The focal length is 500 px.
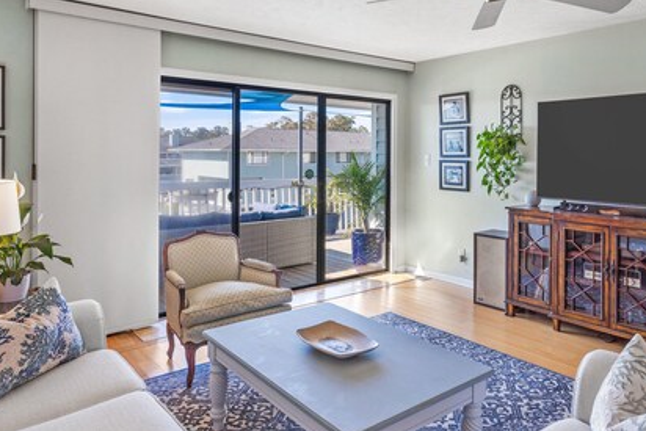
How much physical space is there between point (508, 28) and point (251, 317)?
2.97 meters

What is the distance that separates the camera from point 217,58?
4.37 metres

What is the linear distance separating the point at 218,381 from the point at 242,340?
25 cm

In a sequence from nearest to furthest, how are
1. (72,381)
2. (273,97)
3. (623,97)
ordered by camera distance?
(72,381) < (623,97) < (273,97)

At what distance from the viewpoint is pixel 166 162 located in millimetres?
4400

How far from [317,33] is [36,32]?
6.55 ft

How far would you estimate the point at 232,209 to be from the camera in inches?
185

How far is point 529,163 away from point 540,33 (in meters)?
1.15

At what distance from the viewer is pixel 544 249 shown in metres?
3.90

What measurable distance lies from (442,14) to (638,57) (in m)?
1.58

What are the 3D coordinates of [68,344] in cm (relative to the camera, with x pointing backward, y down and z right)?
(-236, 53, -106)

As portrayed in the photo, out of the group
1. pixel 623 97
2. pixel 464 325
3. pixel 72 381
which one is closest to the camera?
pixel 72 381

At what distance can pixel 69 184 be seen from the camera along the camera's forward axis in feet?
12.5

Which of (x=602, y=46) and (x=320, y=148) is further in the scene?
(x=320, y=148)

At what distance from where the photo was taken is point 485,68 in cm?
468

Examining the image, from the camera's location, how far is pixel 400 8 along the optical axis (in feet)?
11.2

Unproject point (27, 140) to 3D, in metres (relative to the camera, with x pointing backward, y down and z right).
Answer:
(-3.70, -0.53, -1.98)

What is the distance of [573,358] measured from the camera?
331cm

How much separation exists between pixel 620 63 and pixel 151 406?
3886mm

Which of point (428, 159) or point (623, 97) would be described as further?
point (428, 159)

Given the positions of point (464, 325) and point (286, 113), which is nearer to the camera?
point (464, 325)

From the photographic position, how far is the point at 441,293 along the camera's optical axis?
4.92 m

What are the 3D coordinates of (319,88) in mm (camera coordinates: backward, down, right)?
(-5002, -1282, -29)
